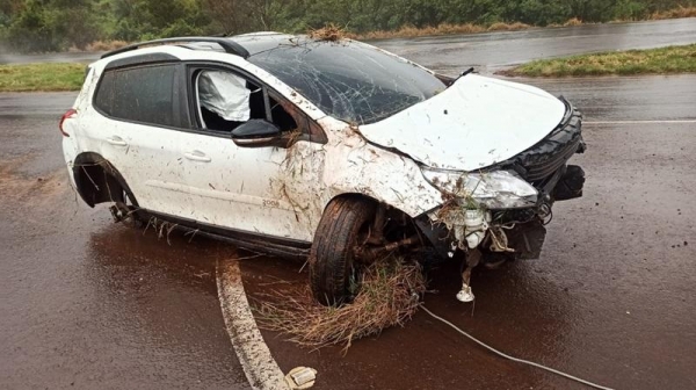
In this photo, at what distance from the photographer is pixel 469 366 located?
3623 mm

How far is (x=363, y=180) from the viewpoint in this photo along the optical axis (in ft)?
13.1

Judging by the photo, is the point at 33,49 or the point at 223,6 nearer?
the point at 223,6

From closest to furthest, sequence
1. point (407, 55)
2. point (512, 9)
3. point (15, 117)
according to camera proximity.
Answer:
point (15, 117)
point (407, 55)
point (512, 9)

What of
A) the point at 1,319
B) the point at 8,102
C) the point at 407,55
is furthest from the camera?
the point at 407,55

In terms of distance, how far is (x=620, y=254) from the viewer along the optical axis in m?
4.78

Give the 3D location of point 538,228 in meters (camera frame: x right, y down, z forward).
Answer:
(1.22, 0.21, 3.99)

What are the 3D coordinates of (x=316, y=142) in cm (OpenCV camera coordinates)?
(-22, -36, 429)

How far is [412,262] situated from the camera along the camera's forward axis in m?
4.43

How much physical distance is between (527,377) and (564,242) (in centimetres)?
190

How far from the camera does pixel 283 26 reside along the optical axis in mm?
36406

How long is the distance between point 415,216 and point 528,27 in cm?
3003

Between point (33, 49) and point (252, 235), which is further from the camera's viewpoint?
point (33, 49)

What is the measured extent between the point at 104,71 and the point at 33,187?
115 inches

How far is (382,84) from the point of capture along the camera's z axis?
4.98 meters

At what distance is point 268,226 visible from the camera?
473 cm

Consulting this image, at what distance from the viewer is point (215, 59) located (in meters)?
4.87

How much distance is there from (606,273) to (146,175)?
3.76m

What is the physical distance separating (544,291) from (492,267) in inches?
19.6

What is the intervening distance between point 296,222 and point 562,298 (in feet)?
6.30

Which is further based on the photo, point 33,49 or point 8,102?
point 33,49

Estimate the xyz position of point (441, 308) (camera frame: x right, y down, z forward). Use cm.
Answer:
(64, 77, 426)

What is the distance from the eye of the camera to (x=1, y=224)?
669 cm
